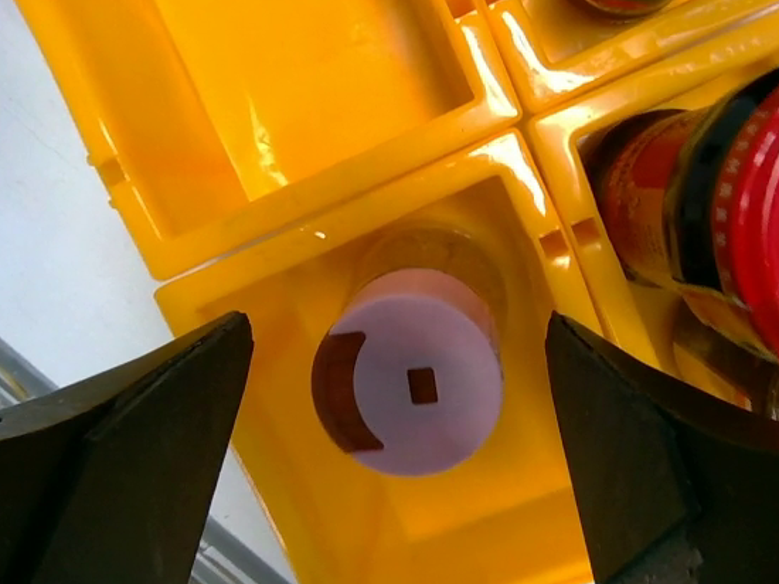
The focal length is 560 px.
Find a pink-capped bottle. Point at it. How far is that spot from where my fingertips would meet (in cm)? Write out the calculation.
Where the fingertips would meet: pixel (397, 326), depth ≈ 14.9 cm
Pink-capped bottle: pixel (421, 386), depth ≈ 12.6 cm
Ahead = object depth - fingertip depth = 12.6 - 14.9 = -2.3 cm
Right of the fingertips ≈ 0.6 cm
Down from the fingertips ≈ 1.1 cm
Straight-line distance = √(ahead² + right² + down²) = √((-2.3)² + 0.6² + 1.1²) = 2.6 cm
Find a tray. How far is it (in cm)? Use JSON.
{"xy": [320, 58], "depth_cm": 22.5}
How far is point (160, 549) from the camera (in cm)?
10.0
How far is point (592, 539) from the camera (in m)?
0.110
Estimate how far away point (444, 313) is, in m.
0.123
